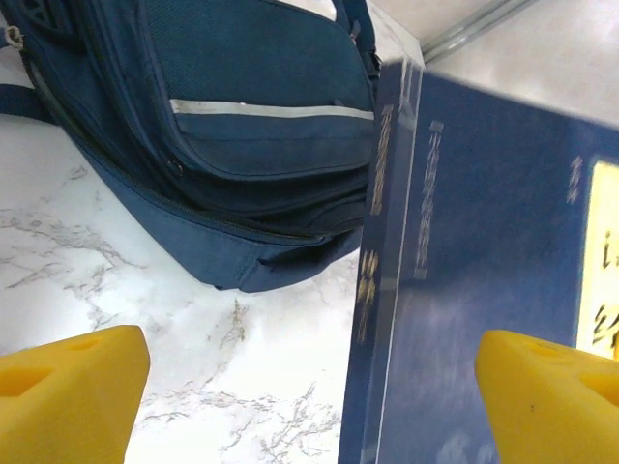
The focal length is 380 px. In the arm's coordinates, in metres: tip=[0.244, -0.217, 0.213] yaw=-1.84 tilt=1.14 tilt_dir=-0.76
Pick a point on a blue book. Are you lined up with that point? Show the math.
Blue book: pixel (490, 232)
Where the gripper would land if it went straight down: (73, 369)
Error right in the picture ≈ 0.054 m
Error up in the picture ≈ 0.040 m
Picture right, in the arm's axes = (cos(yaw), sin(yaw)) = (cos(-1.84), sin(-1.84)) = (-0.266, -0.964)
Picture up, in the arm's axes = (-sin(yaw), cos(yaw)) = (0.964, -0.266)
Move = error right × picture right + error up × picture up = 0.054 × (-0.266, -0.964) + 0.040 × (0.964, -0.266) = (0.024, -0.063) m
New position = tip + move = (0.244, -0.217) + (0.024, -0.063) = (0.268, -0.280) m
Distance to move = √(0.024² + (-0.063)²) = 0.067 m
Lined up (within 0.02 m)? 0.067 ≥ 0.02, so no
